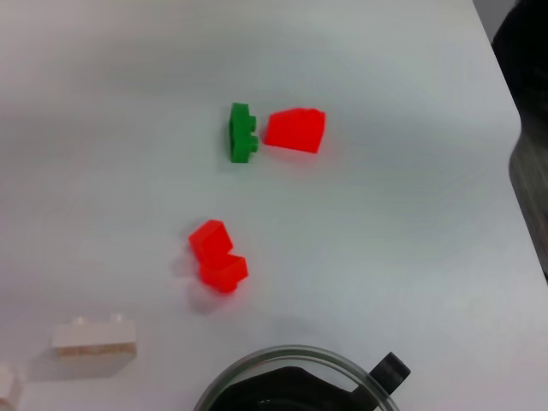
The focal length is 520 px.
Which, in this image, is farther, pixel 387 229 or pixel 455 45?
pixel 455 45

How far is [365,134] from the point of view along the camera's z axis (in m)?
0.324

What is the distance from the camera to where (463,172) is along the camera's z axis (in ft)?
1.040

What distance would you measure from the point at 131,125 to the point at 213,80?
64 millimetres

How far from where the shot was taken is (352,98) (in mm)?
341

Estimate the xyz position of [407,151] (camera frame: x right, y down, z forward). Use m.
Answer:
(0.085, -0.035, 0.321)

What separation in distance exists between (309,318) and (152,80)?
0.177 metres

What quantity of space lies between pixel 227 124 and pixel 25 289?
142mm

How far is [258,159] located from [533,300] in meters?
0.163

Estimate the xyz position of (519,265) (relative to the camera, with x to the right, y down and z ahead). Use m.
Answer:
(0.134, 0.030, 0.282)

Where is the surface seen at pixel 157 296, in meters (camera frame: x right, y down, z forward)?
(-0.051, 0.040, 0.238)

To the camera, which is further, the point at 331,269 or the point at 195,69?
the point at 195,69

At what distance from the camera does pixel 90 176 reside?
0.272 m

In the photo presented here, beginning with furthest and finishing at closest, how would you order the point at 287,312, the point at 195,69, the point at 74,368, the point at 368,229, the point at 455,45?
the point at 455,45, the point at 195,69, the point at 368,229, the point at 287,312, the point at 74,368

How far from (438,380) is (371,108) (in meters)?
0.176

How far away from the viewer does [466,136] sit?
0.337m

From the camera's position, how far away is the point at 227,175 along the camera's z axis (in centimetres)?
28.7

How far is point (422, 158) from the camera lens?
0.319m

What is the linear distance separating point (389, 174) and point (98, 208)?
0.537 feet

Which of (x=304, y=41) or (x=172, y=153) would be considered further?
(x=304, y=41)

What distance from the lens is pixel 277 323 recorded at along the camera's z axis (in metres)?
0.240

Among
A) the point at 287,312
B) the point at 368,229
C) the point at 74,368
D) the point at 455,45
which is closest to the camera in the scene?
the point at 74,368

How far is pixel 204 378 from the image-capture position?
220mm
